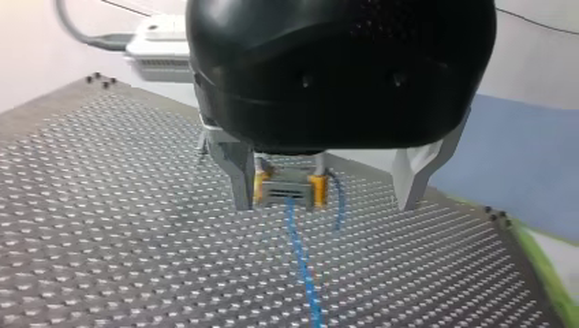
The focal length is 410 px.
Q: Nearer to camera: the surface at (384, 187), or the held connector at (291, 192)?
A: The held connector at (291, 192).
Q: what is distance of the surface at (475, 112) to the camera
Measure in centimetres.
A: 110.6 cm.
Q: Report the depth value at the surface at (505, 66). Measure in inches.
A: 42.3 in.
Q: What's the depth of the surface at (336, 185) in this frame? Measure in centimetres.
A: 65.1 cm.
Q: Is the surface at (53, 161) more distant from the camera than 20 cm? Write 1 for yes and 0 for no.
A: 1
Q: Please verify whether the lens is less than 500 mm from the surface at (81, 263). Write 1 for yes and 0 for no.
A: 1
